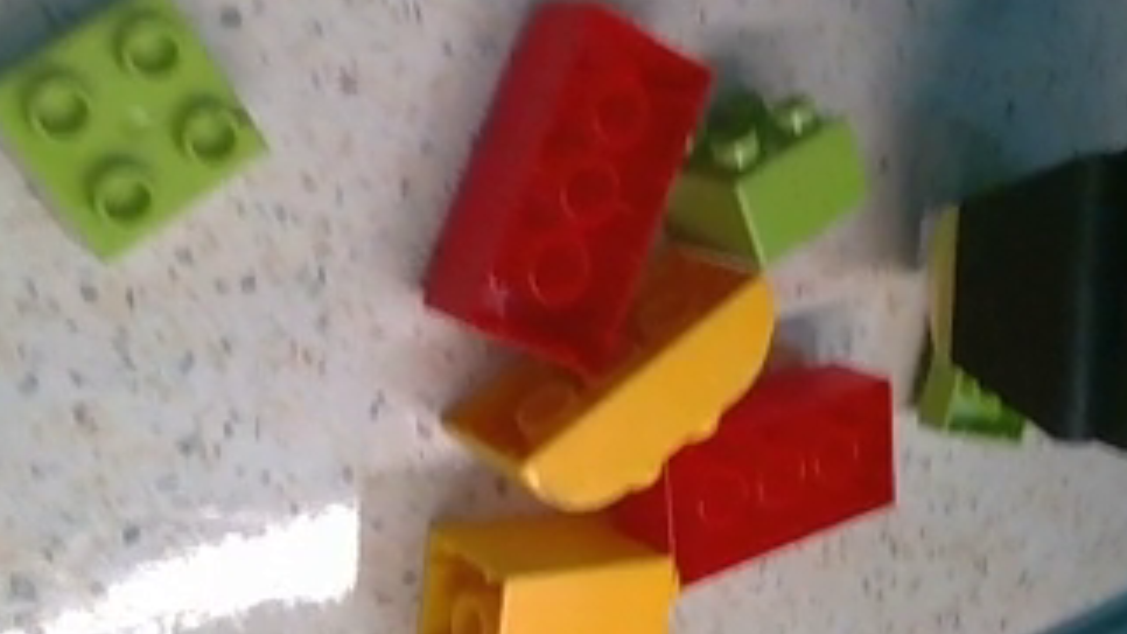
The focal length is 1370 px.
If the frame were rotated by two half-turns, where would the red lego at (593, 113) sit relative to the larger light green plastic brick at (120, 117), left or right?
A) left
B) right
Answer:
B
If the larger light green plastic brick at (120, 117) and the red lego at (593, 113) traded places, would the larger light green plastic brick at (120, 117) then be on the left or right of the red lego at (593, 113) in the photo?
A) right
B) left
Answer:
A
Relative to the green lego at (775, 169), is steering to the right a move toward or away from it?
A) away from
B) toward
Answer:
B
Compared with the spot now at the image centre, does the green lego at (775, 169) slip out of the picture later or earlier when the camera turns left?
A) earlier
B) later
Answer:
A
